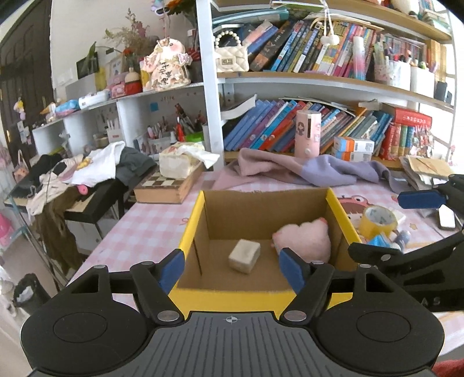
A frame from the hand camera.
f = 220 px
The white block at (244, 255) appears at a camera distance of three hundred fifty-four millimetres.
Out of the yellow tape roll and the plush at (308, 240), closest to the camera is the plush.
For the white block at (244, 255), the width is forty-three millimetres.
A string stretched from the white block at (244, 255) to the plush at (308, 240) would measure one hundred nine millimetres.
